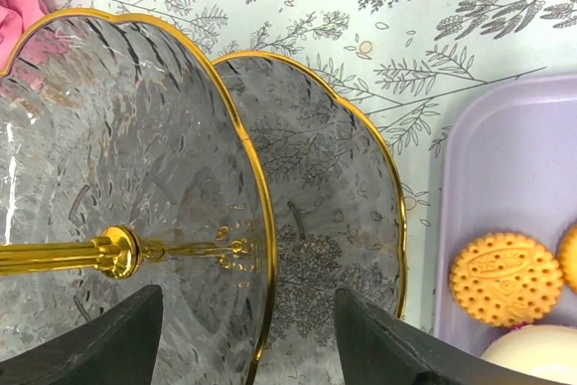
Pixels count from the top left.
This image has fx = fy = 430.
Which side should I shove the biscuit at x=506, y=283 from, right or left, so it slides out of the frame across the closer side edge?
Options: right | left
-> left
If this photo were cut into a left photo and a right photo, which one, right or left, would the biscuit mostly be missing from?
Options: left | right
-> left
